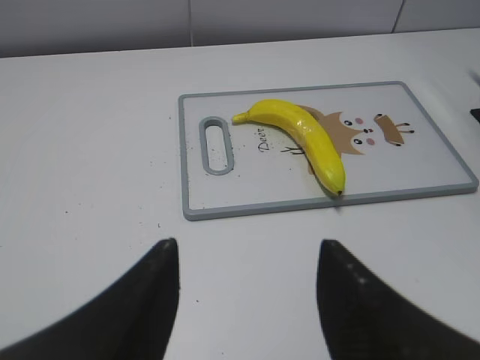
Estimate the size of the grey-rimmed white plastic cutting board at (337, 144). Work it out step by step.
Real size ≈ 36.3 cm
Edges: (181, 158), (444, 136)
Size in the image = √((444 - 181)² + (158 - 136)²) = 264 px
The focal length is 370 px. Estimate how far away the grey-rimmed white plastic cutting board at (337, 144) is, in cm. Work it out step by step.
Distance from the camera = focal length × real size / size in the image = 370 × 36.3 / 264 = 50.9 cm
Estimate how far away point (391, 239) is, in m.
0.411
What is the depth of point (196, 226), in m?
0.413
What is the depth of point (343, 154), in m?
0.488
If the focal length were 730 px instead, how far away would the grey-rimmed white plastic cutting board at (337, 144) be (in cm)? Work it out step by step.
Distance from the camera = focal length × real size / size in the image = 730 × 36.3 / 264 = 100.4 cm
